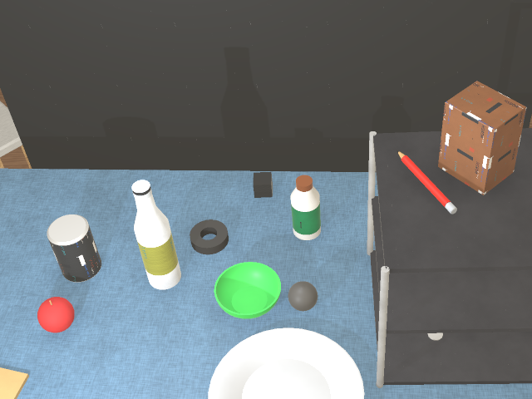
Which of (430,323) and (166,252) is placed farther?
(166,252)

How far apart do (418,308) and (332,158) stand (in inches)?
26.74

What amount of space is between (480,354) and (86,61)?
98.4 cm

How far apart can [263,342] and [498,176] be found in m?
0.47

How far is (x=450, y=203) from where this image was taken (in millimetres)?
1105

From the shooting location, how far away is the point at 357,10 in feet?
4.96

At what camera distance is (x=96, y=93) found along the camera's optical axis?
172.3 cm

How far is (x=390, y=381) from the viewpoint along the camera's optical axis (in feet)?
4.08

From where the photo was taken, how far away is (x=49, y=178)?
5.418ft

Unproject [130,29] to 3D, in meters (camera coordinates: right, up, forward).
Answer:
(-0.272, 0.343, 1.594)

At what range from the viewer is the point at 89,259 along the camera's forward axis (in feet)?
4.65

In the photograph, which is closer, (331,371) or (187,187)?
(331,371)

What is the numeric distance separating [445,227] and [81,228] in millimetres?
647

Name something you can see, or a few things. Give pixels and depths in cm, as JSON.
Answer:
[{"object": "bottle", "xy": [155, 239], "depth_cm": 132.5}]

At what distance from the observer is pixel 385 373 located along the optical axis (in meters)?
1.25

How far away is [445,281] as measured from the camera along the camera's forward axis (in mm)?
1199

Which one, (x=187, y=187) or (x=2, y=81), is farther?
(x=2, y=81)

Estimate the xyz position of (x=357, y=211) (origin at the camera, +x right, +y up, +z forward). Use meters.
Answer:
(0.175, -0.023, 1.517)
